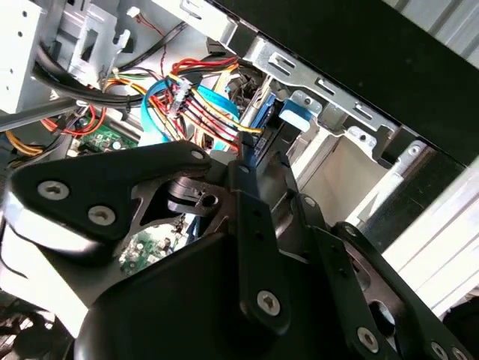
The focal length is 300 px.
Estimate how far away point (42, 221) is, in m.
0.064
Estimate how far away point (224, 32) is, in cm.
13.5
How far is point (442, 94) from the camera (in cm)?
13.3
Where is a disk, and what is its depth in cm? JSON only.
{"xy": [292, 114], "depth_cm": 15.3}
